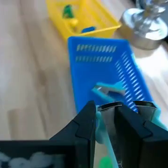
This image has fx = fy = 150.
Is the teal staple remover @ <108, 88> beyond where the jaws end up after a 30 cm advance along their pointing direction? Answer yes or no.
No

